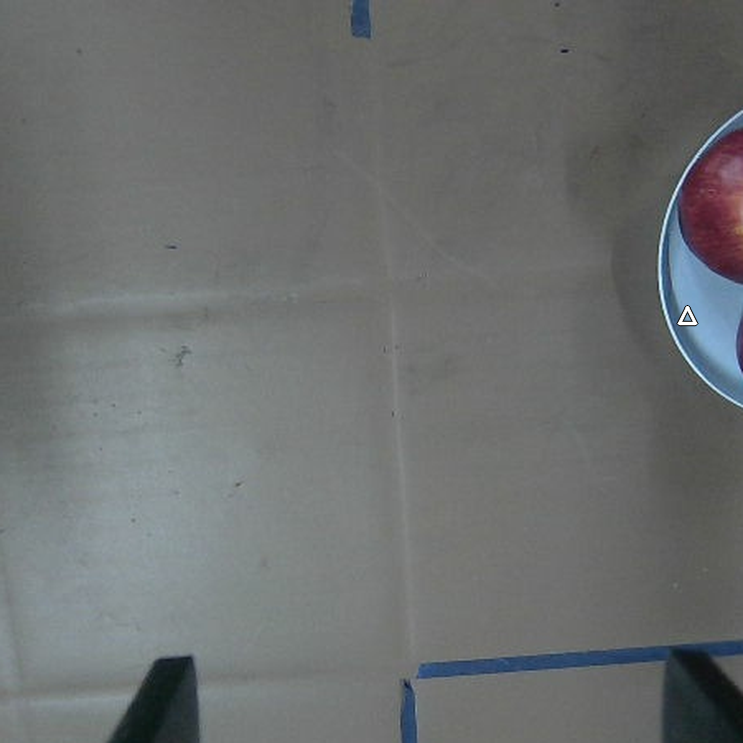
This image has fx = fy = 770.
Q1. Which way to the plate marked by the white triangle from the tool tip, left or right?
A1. right

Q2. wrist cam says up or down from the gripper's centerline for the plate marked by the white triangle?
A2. up

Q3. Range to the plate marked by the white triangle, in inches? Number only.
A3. 16.7

